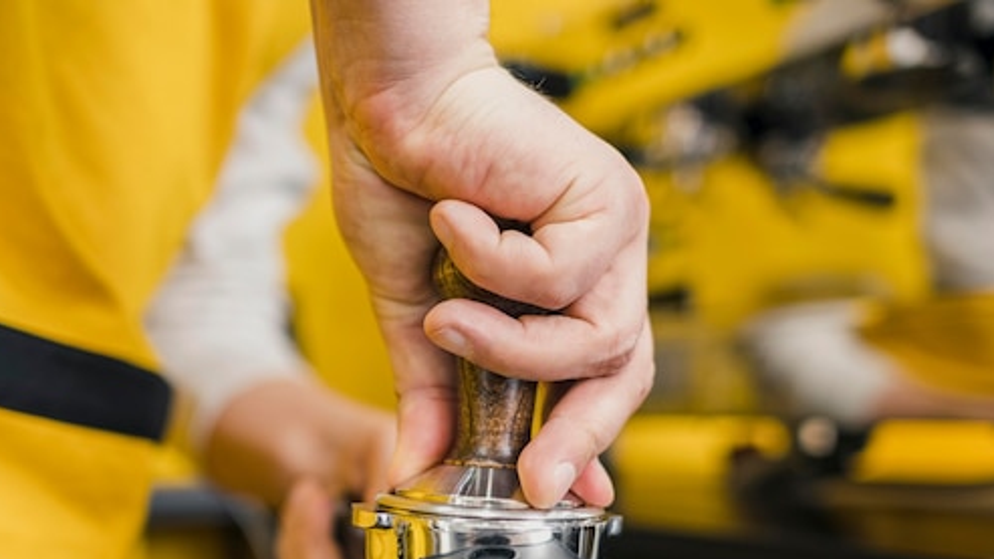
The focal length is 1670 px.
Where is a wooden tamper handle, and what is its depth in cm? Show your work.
Pixel: (486, 390)
Edges: (444, 249), (503, 467)
Apparent span = √((503 - 444)² + (467 - 249)²) = 226 px
Physical span ≈ 6.6 cm
Depth = focal length · physical span / apparent span = 1670 · 6.6 / 226 = 48.8 cm
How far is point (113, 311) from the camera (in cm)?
67.4
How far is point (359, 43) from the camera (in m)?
0.464
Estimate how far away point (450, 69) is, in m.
0.465
